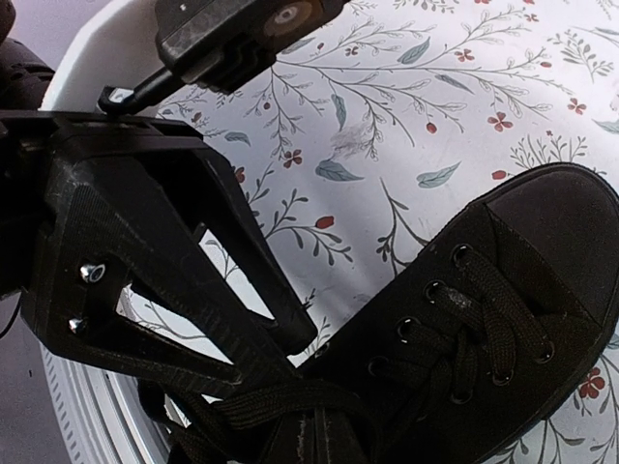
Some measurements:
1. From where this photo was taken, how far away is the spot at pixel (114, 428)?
19.7cm
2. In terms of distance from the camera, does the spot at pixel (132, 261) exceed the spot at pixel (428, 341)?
no
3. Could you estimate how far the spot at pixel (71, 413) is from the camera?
22.1cm
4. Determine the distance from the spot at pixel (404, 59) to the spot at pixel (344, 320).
17.9cm
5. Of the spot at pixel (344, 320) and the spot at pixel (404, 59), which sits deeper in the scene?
the spot at pixel (404, 59)
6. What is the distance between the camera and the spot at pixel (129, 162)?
7.4cm
